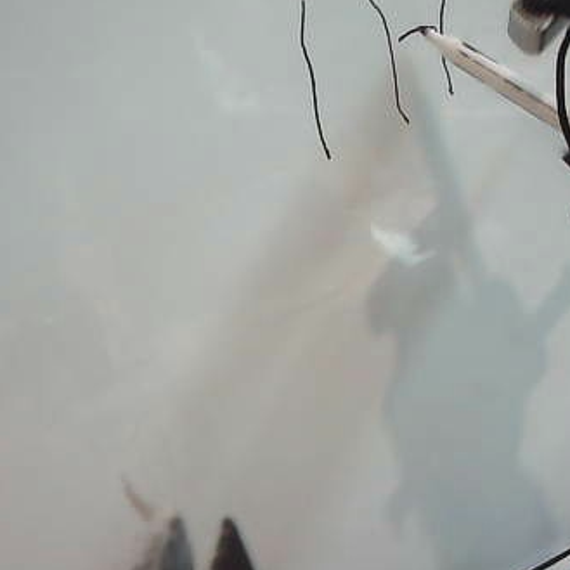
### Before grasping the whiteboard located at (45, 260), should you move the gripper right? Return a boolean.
false

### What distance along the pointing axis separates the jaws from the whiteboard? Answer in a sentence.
The forward offset of the whiteboard from the gripper's fingertips along the approach axis is 34.6 centimetres.

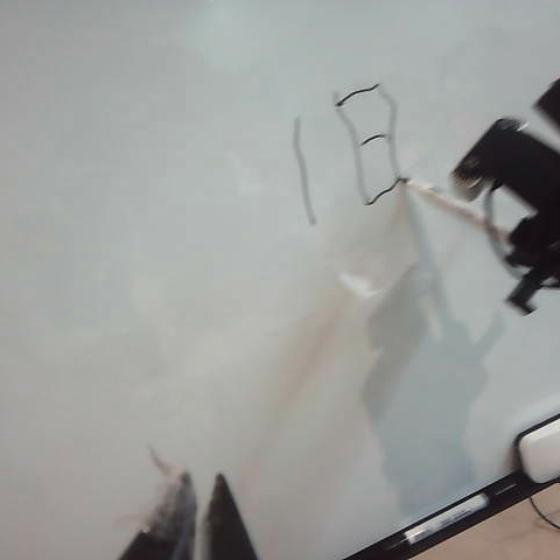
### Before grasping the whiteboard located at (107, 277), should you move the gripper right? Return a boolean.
false

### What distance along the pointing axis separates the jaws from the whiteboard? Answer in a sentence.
The forward offset of the whiteboard from the gripper's fingertips along the approach axis is 35.5 centimetres.

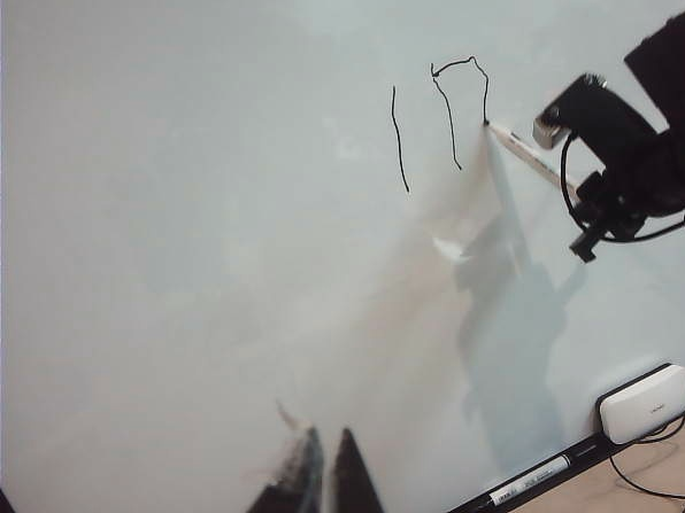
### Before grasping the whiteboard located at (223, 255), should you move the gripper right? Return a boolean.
false

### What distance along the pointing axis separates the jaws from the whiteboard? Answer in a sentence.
The forward offset of the whiteboard from the gripper's fingertips along the approach axis is 34.7 centimetres.

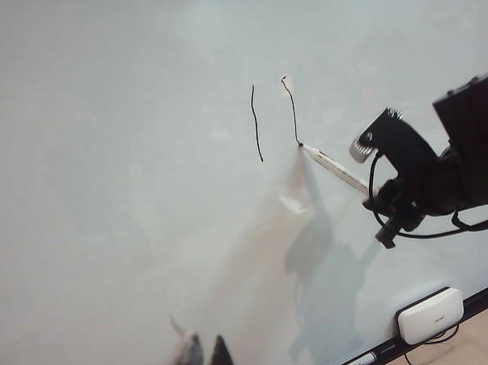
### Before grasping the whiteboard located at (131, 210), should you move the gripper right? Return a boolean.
false

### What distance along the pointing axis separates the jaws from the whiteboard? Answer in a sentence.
The forward offset of the whiteboard from the gripper's fingertips along the approach axis is 34.7 centimetres.

